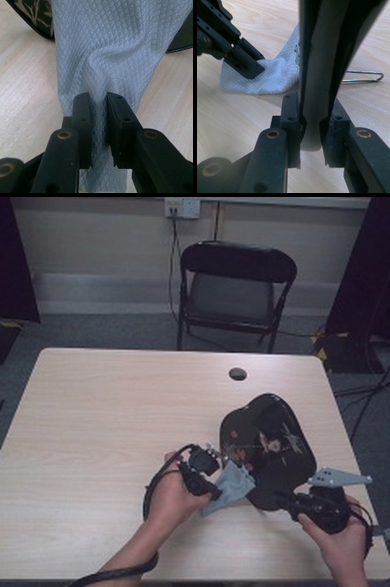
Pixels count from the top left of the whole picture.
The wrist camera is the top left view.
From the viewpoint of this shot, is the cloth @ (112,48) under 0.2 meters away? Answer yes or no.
Yes
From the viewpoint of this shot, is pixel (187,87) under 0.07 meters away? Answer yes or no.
No
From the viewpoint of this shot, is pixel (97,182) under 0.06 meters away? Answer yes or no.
No
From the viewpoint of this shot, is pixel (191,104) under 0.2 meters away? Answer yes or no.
Yes
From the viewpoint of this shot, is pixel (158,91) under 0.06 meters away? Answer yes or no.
No
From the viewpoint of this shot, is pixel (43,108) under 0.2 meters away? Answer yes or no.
Yes
